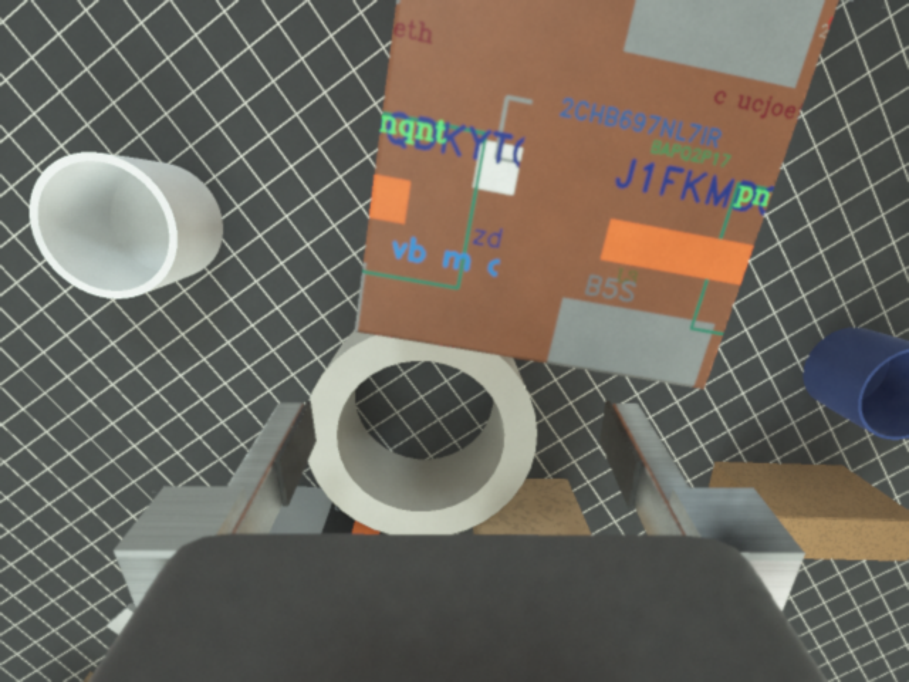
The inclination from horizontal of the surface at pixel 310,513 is 90°.
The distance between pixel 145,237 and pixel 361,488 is 15.9 cm.
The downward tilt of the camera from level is 73°.
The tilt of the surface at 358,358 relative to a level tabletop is 0°.
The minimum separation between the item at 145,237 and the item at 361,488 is 7.4 cm.
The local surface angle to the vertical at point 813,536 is 90°.
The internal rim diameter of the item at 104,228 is 5.1 cm.
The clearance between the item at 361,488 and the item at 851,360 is 15.5 cm.
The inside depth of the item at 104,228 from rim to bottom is 4.3 cm.
